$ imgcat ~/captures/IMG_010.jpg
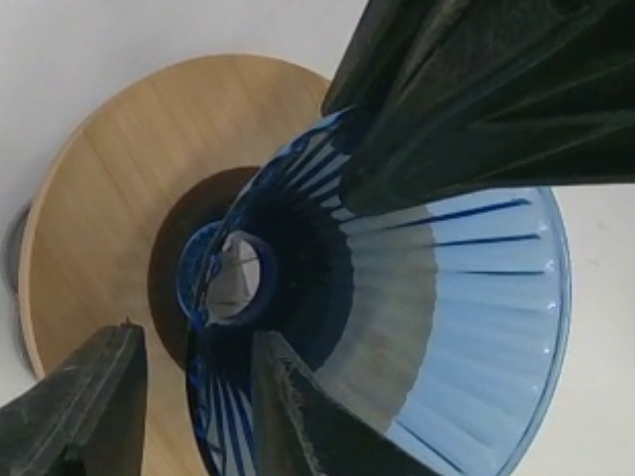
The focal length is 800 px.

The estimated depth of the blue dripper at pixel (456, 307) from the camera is 19.5 centimeters.
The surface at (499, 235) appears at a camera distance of 18.7 centimeters.
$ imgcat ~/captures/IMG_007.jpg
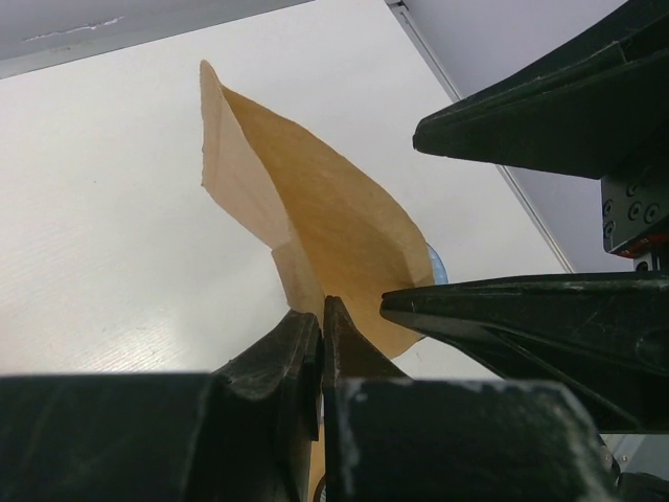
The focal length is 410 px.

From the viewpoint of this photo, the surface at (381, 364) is 8.3 centimeters away.
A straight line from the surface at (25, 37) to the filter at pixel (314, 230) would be 47.7 centimeters long.
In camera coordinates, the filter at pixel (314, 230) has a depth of 13.5 centimeters.
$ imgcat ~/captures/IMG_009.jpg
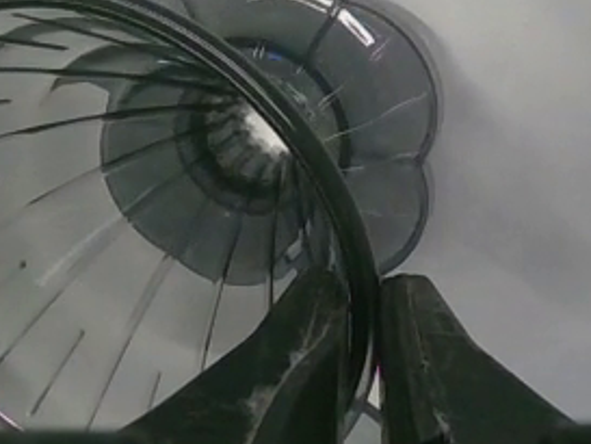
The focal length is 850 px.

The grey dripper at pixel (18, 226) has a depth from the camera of 18.8 centimeters.
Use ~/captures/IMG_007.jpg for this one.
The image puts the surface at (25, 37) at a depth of 41.9 centimeters.
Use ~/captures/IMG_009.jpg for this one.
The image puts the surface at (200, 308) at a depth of 20.4 centimeters.
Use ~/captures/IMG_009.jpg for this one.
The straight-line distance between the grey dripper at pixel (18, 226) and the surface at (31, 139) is 1.9 centimeters.
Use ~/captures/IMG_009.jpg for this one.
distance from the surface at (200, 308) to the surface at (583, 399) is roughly 10.7 centimeters
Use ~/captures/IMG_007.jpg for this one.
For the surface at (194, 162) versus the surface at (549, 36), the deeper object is the surface at (549, 36).
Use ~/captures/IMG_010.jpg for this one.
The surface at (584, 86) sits 13.5 centimeters from the camera.
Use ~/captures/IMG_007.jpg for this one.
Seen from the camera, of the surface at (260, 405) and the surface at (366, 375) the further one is the surface at (366, 375).
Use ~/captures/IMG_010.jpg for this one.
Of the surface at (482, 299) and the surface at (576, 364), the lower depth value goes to the surface at (482, 299).
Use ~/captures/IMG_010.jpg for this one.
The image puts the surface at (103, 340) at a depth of 12.7 centimeters.
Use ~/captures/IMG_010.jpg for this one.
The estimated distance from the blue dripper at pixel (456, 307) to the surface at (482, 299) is 0.7 centimeters.
